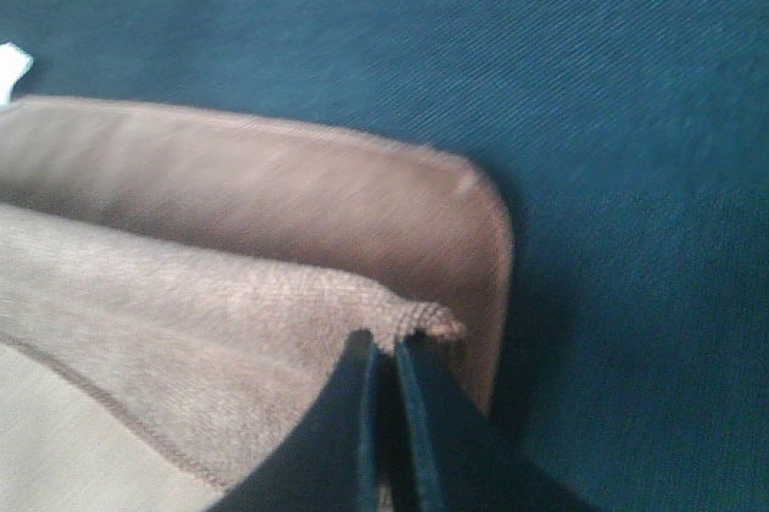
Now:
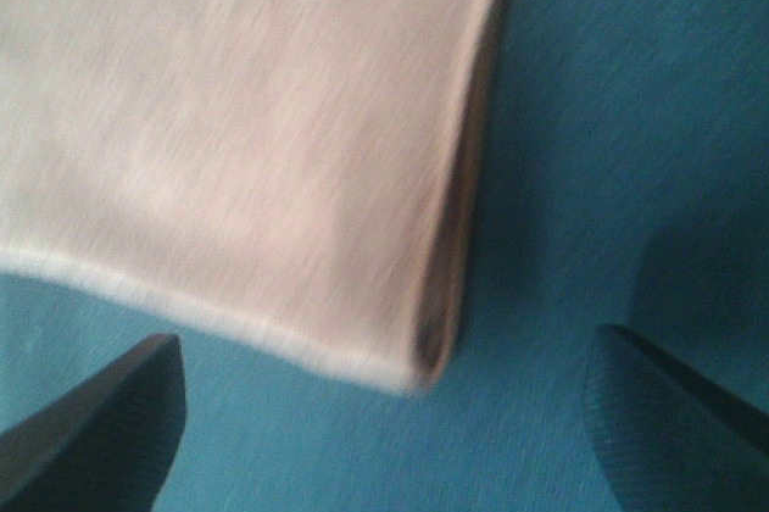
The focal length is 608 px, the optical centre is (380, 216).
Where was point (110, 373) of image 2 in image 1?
on the gripper
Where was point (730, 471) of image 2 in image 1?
on the gripper
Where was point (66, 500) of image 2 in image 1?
on the gripper
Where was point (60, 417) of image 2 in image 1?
on the gripper
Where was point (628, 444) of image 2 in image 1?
on the gripper
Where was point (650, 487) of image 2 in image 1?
on the gripper
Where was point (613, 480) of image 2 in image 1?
on the gripper
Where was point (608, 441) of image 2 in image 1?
on the gripper
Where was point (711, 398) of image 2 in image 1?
on the gripper
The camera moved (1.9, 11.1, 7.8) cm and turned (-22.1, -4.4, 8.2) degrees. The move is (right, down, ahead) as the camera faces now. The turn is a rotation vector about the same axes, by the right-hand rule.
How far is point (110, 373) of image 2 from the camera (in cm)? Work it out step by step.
Match in image 1: it moves with the camera, so can't triangulate
Depth ≈ 9.8 cm
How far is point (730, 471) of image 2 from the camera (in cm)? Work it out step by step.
Match in image 1: it moves with the camera, so can't triangulate
Depth ≈ 7.6 cm
